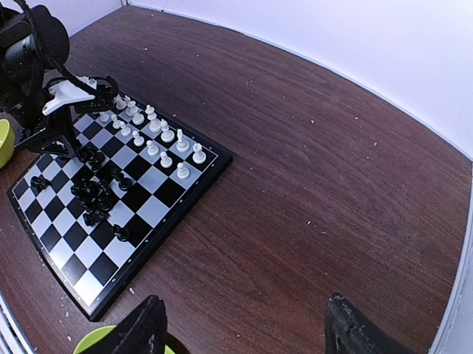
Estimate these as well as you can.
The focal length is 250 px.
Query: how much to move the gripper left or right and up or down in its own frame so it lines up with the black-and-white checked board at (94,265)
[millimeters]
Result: Left 178 mm; down 115 mm.
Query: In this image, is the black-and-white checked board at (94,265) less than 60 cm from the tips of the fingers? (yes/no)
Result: Yes.
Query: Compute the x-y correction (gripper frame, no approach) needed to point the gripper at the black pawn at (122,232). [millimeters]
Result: Left 140 mm; down 81 mm.
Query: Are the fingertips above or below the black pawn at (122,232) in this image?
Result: Below.
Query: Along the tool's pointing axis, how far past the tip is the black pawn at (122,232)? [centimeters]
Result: 15.4 cm.
